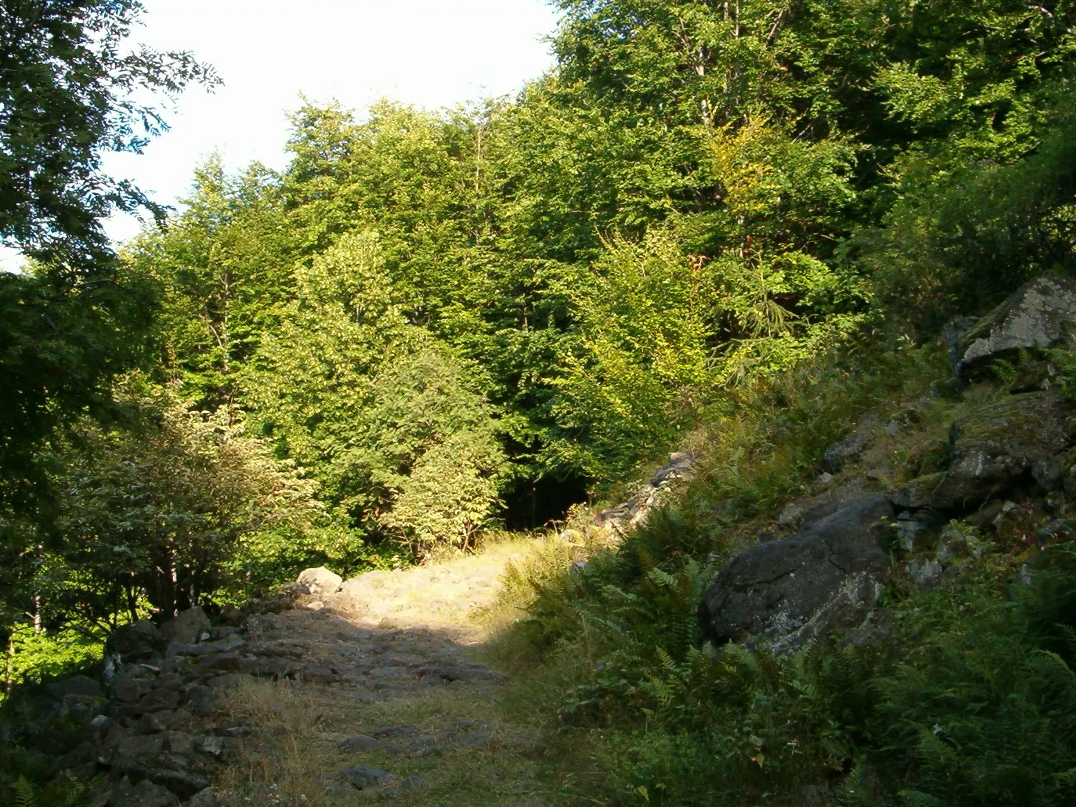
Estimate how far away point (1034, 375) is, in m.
7.961
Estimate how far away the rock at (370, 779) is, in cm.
706.6
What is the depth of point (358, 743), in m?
8.023
